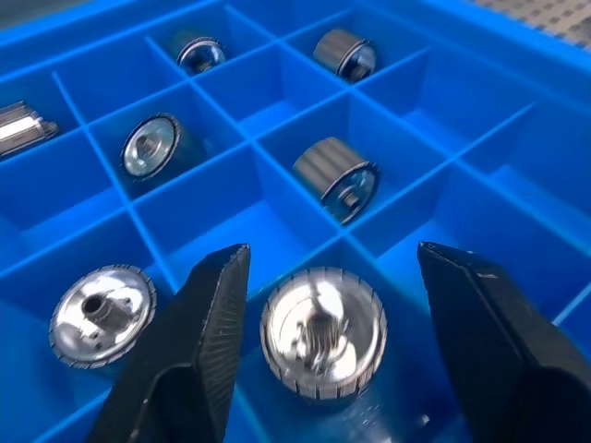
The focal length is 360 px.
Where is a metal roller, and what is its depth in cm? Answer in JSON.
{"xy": [333, 170], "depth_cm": 13.5}
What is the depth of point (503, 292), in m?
0.071
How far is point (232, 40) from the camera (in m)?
0.211
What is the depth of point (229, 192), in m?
0.152
